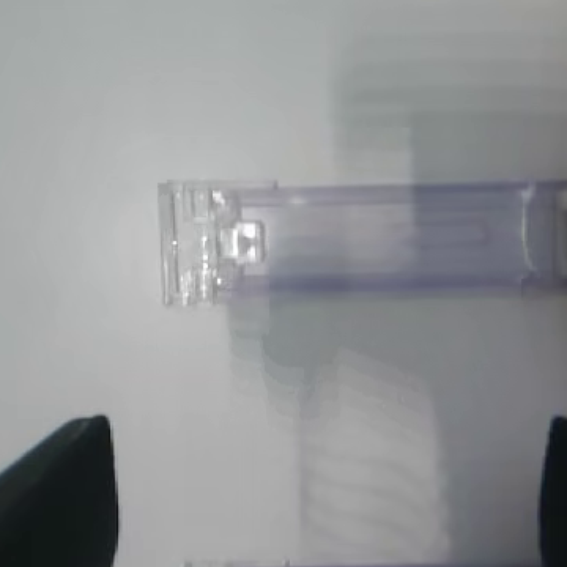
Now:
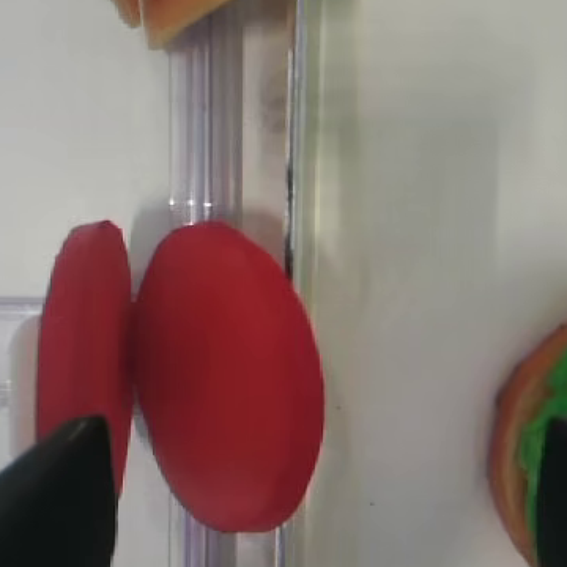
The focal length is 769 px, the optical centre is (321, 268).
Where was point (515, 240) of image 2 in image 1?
out of view
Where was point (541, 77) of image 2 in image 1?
out of view
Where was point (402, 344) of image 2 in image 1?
out of view
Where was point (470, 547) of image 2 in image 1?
out of view
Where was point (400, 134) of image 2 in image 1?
out of view
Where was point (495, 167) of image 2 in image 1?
out of view
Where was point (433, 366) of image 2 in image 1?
out of view
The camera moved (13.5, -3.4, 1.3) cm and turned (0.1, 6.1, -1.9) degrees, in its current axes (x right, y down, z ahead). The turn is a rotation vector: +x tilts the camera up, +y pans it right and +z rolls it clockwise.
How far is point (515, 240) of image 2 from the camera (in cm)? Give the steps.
Same point in image 1: out of view, so can't triangulate
Estimated depth ~ 25.4 cm
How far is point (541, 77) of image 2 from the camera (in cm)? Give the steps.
Same point in image 1: out of view, so can't triangulate
Estimated depth ~ 24.8 cm
